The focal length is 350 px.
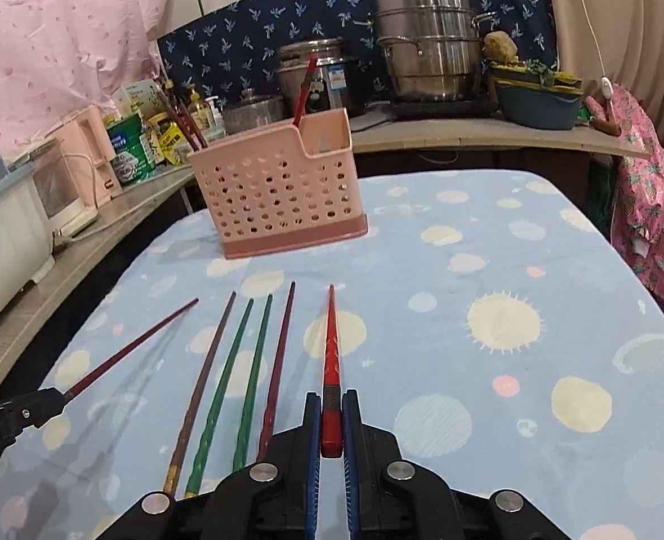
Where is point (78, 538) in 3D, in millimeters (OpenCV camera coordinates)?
(-193, 189, 147)

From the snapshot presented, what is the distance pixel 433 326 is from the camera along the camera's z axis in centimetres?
26.5

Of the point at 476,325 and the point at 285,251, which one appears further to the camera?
the point at 285,251

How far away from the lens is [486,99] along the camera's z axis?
790mm

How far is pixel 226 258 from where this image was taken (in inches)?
17.25

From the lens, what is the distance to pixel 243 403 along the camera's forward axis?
0.781ft

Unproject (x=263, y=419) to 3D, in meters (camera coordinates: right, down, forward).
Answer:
(-0.048, 0.102, 0.221)

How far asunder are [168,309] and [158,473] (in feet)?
0.690

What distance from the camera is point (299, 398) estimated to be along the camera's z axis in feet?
0.765

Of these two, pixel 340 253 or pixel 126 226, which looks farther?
pixel 126 226

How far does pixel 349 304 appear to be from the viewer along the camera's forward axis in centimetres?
30.8

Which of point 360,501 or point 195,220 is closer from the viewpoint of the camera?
point 360,501

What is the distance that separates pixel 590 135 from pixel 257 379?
0.896m

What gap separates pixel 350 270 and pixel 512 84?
660 millimetres

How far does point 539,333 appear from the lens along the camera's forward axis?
0.231 metres

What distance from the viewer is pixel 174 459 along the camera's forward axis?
203 millimetres

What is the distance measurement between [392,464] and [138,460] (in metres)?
0.233
